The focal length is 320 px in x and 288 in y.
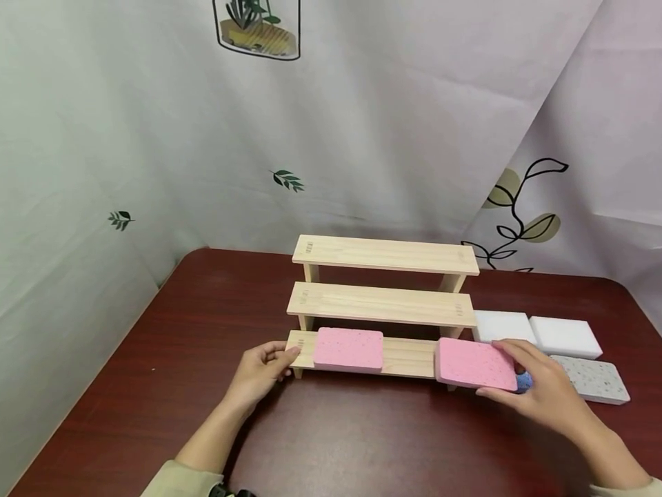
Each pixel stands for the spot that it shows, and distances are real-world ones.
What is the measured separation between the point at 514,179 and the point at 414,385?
1.387ft

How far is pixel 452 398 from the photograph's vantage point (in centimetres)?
49.6

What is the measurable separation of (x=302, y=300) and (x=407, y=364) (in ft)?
0.65

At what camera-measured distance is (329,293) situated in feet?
1.73

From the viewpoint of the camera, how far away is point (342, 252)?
531 millimetres

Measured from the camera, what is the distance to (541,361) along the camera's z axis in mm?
388

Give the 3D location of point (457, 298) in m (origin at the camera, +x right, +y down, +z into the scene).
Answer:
(0.210, 0.092, 0.509)

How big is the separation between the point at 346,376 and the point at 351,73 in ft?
1.68

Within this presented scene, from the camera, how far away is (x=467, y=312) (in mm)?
494

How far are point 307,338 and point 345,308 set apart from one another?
3.56 inches

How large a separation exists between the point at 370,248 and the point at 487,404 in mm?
332

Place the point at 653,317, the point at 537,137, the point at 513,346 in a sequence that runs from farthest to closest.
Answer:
the point at 653,317
the point at 537,137
the point at 513,346

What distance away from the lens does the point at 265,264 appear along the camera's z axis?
75.6 cm

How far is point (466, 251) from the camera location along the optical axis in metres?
0.52

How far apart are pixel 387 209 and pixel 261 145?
0.855ft

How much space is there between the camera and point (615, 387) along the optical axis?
0.47 m

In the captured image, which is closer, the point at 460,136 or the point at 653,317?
the point at 460,136

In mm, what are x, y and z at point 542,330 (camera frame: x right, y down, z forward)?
(382, 164, 544)

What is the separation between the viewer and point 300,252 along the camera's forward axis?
20.58 inches

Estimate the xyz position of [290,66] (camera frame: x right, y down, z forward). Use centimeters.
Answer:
(-5.6, -27.8, 44.5)

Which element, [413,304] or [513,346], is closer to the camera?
[513,346]

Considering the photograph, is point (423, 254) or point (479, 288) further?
point (479, 288)

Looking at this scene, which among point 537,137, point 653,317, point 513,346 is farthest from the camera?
point 653,317
